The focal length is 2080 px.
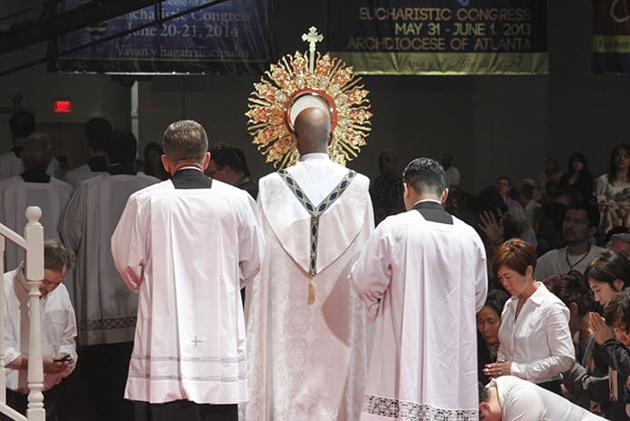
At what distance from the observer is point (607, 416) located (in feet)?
36.2

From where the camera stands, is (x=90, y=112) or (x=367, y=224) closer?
(x=367, y=224)

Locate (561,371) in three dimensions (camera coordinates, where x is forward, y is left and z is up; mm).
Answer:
(10921, -1298, -847)

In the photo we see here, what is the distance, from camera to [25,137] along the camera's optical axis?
1504cm

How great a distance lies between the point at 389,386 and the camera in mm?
10049

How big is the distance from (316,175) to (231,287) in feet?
3.84

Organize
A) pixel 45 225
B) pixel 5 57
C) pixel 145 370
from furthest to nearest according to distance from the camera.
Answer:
pixel 5 57, pixel 45 225, pixel 145 370

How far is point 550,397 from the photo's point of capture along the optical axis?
1040 centimetres

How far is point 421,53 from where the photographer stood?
20.1 m

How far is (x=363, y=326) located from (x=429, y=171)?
1120mm

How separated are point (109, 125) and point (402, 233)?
4539 mm

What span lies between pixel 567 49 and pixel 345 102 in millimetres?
17966

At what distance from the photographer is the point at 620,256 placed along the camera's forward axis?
11.4 meters

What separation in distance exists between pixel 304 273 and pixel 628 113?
731 inches

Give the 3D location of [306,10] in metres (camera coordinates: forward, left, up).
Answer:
(27.23, 0.11, 2.62)

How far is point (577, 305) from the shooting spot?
39.7ft

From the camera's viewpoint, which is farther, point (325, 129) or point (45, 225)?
point (45, 225)

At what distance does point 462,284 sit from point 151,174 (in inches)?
382

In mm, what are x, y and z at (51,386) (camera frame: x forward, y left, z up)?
(11026, 1402, -932)

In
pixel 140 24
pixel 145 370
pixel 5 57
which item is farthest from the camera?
pixel 5 57

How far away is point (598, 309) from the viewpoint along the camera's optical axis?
40.5ft

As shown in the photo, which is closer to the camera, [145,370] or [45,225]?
[145,370]

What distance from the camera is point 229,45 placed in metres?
19.2
